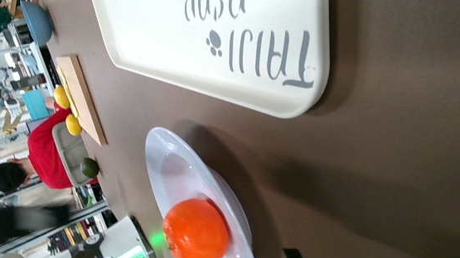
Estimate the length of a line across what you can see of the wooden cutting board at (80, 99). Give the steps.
Physical size ≈ 24.4 cm
Edge pixels: (64, 56), (96, 141)
Apparent size = √((96 - 64)² + (141 - 56)²) = 91 px
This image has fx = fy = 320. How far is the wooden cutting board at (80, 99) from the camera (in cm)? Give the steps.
Distance from the camera = focal length · physical size / apparent size = 320 · 24.4 / 91 = 85.8 cm
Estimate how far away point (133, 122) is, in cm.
53.5
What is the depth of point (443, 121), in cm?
12.3
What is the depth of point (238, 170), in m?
0.281
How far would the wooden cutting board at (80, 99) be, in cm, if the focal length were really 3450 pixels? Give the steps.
Distance from the camera = focal length · physical size / apparent size = 3450 · 24.4 / 91 = 925.1 cm
